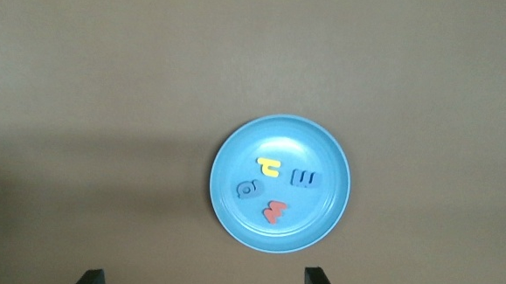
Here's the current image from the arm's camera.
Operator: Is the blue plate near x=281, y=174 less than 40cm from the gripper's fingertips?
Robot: Yes
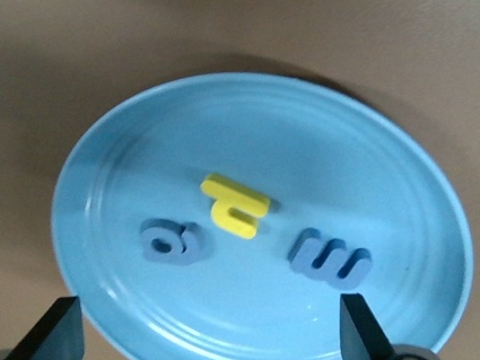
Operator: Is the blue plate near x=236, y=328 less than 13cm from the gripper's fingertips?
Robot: Yes
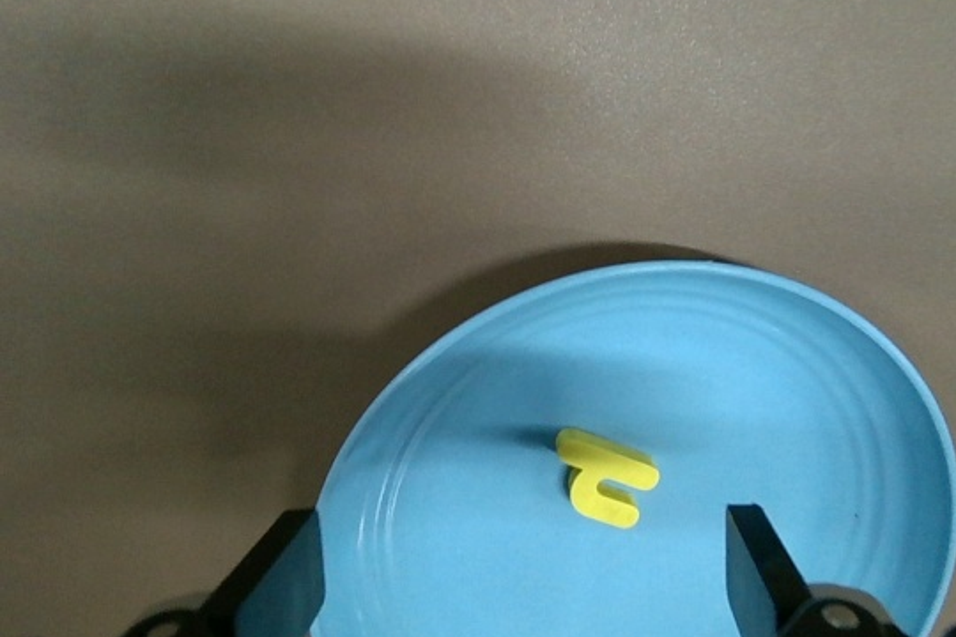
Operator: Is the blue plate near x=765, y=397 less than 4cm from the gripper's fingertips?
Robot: No
